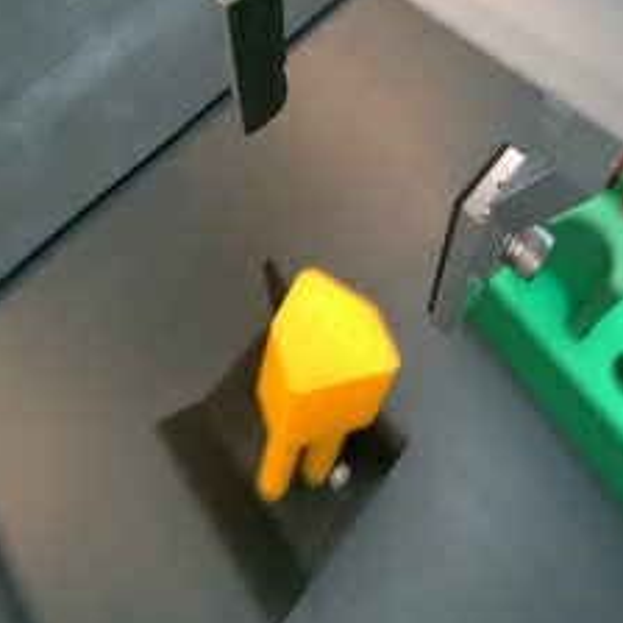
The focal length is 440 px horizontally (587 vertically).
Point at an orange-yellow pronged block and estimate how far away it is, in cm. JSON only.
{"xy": [329, 362], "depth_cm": 21.4}
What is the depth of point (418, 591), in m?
0.280
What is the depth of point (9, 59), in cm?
33.4
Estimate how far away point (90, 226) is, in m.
0.370
